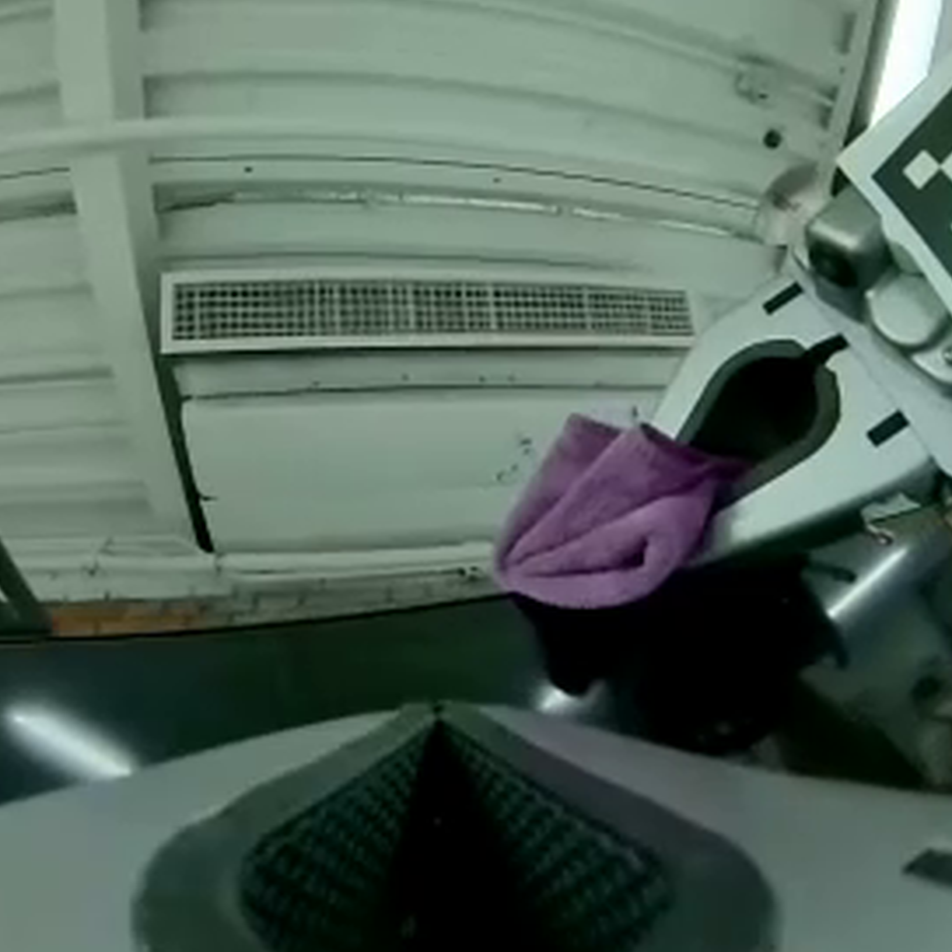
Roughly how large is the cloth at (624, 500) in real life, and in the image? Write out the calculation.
Actual span: about 7.2 cm
Opposite edges: (559, 606), (664, 436)
Apparent span = sqrt((664 - 559)^2 + (606 - 436)^2) = 200 px
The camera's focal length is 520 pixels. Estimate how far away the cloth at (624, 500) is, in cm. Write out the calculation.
Depth = focal length * actual span / apparent span = 520 * 7.2 / 200 = 18.7 cm
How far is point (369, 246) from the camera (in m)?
1.258
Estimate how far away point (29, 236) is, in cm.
105.1
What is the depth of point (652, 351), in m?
1.280
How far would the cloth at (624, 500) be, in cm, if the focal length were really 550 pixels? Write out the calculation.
Depth = focal length * actual span / apparent span = 550 * 7.2 / 200 = 19.8 cm
